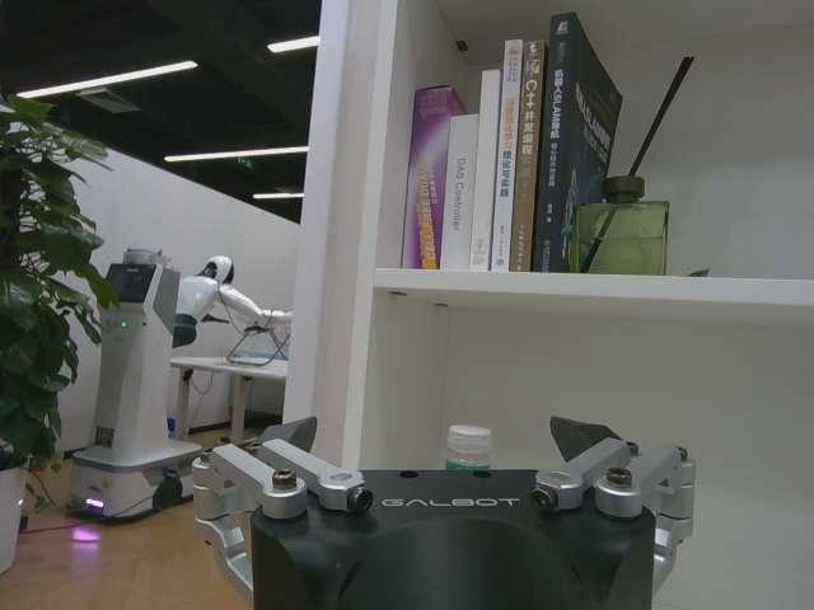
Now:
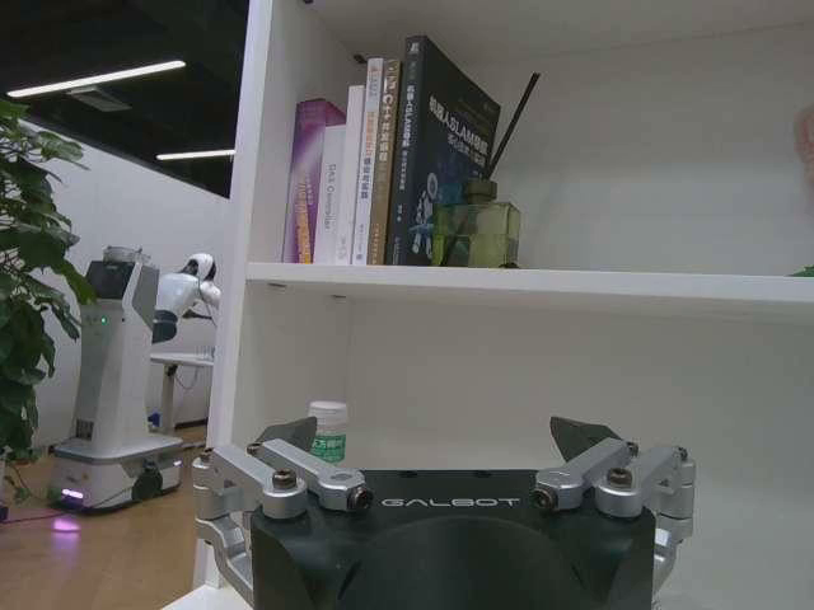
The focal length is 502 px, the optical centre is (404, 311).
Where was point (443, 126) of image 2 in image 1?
[581, 117]
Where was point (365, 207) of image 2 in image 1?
[506, 206]
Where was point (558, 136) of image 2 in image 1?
[690, 130]
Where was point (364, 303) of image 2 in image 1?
[463, 311]
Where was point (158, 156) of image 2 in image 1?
[166, 158]
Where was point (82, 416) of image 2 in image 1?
[102, 422]
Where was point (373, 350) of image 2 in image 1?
[474, 362]
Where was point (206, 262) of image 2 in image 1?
[225, 264]
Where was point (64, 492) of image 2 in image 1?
[84, 501]
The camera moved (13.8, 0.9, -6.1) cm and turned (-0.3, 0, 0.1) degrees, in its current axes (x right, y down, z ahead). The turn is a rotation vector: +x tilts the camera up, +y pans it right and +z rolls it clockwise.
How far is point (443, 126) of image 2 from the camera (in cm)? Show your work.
In image 1: (581, 117)
Lens distortion: small
Corrected for the turn = (581, 117) rotated by (0.3, 0, -0.1) degrees = (581, 114)
Parallax in x = 581 - 443 = 138 px
Pixels from centre = 581 - 404 = 177 px
Depth = (focal length × move right - pixels from centre × move ahead) / parallax = (502 × 13.8 - 177 × (-6.1)) / 138 = (6927.6 - (-1079.7)) / 138 = 8007.3 / 138 = 58.0 cm
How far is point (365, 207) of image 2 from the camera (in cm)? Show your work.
In image 1: (506, 206)
Lens distortion: small
Corrected for the turn = (506, 206) rotated by (0.3, 0, -0.1) degrees = (506, 203)
Parallax in x = 506 - 365 = 141 px
Pixels from centre = 506 - 404 = 102 px
Depth = (focal length × move right - pixels from centre × move ahead) / parallax = (502 × 13.8 - 102 × (-6.1)) / 141 = (6927.6 - (-622.2)) / 141 = 7549.8 / 141 = 53.5 cm
